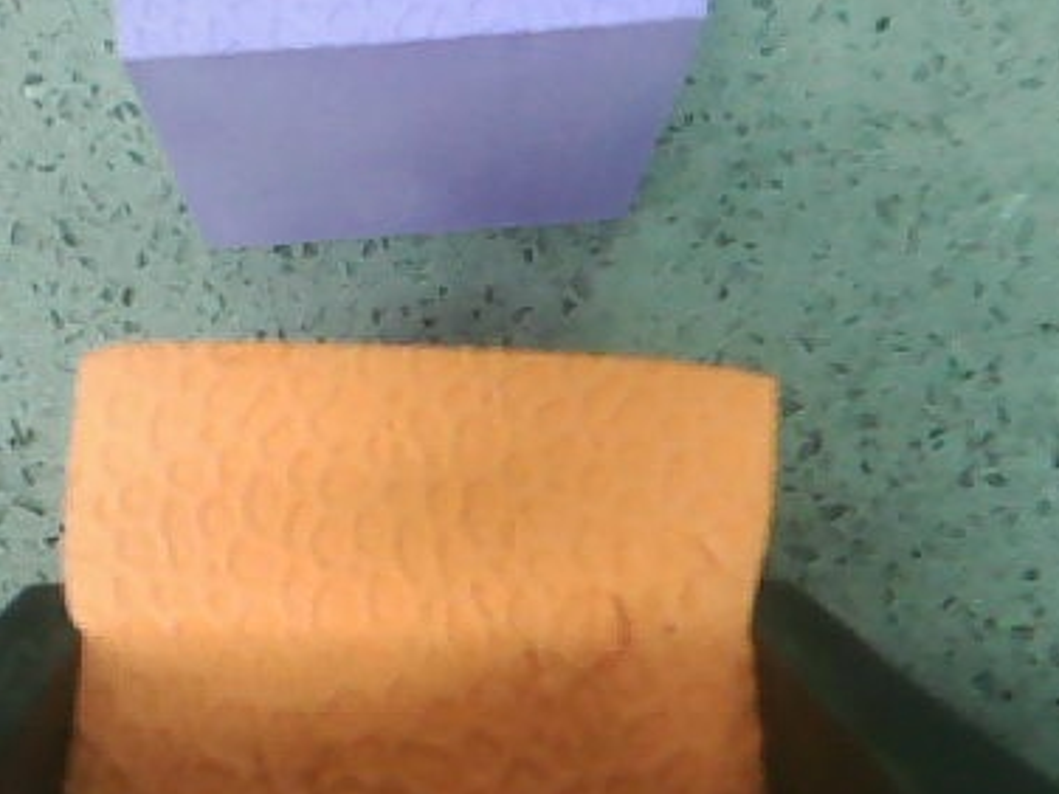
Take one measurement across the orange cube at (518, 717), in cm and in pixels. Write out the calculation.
Actual span ≈ 5.1 cm
Endpoints: (77, 717), (759, 717)
Span in the image = 759 - 77 = 682 px
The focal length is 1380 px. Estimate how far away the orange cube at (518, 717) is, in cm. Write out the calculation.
Depth = focal length × actual span / span in the image = 1380 × 5.1 / 682 = 10.3 cm
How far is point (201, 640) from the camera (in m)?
0.106
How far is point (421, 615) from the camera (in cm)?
10.6
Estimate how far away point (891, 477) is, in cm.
18.7
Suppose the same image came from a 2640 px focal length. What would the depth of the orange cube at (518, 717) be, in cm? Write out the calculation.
Depth = focal length × actual span / span in the image = 2640 × 5.1 / 682 = 19.7 cm
